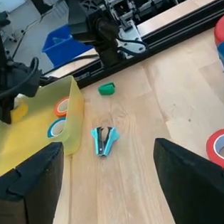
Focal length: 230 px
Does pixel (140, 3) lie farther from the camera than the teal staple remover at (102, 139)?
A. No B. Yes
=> B
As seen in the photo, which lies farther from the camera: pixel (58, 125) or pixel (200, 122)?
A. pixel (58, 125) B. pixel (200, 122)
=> A
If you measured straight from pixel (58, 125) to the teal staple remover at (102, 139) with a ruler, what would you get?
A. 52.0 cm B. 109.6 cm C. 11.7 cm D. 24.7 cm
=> C
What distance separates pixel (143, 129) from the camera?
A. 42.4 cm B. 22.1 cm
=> A
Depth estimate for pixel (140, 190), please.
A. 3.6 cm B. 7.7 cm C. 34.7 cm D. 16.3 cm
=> C
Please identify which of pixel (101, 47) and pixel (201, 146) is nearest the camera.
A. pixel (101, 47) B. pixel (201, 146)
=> B
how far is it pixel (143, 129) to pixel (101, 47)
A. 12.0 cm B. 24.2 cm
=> B
